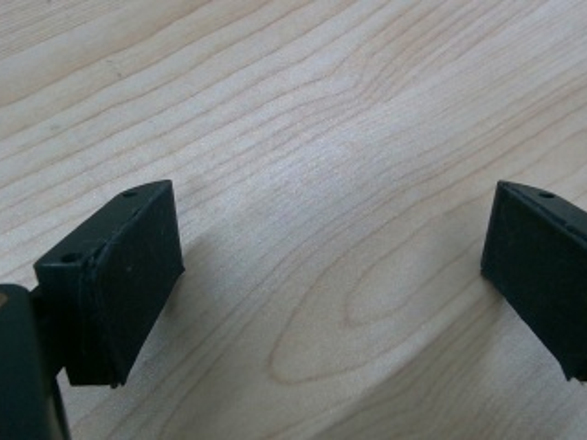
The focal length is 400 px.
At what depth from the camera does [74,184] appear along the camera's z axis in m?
0.111

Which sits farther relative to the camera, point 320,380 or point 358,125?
point 358,125

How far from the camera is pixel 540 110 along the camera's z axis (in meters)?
0.120

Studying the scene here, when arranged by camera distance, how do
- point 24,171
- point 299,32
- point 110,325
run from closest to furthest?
point 110,325, point 24,171, point 299,32

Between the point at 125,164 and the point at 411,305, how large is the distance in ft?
0.282

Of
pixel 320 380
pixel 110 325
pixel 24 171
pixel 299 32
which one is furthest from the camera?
pixel 299 32

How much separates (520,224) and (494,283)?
0.023m

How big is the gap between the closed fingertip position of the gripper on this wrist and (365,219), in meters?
0.011

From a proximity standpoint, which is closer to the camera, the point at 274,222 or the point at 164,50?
the point at 274,222

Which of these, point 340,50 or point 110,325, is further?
point 340,50

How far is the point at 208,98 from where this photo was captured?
123mm

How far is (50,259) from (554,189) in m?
0.121

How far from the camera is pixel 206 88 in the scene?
124mm

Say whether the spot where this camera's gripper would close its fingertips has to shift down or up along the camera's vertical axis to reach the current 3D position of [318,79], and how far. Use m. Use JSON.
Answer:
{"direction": "up", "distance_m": 0.040}

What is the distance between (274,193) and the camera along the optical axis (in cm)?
10.9

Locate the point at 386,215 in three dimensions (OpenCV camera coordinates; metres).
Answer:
(0.025, -0.001, 0.106)

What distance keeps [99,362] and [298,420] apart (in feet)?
0.141

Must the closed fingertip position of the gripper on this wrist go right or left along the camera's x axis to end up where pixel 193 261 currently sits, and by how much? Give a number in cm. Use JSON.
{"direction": "left", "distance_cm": 3.4}

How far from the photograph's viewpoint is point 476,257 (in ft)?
0.329

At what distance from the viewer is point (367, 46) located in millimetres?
131

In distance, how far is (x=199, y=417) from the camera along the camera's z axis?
3.41 inches

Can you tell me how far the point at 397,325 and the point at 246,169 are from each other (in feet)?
0.188

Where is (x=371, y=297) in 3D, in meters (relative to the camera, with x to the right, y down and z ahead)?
(0.019, 0.019, 0.097)

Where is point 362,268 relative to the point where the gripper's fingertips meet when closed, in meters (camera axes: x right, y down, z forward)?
(0.008, 0.017, -0.008)

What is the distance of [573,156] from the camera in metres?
0.113

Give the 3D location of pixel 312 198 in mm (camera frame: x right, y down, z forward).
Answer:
(5, -6, 108)

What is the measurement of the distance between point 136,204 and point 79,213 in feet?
0.124
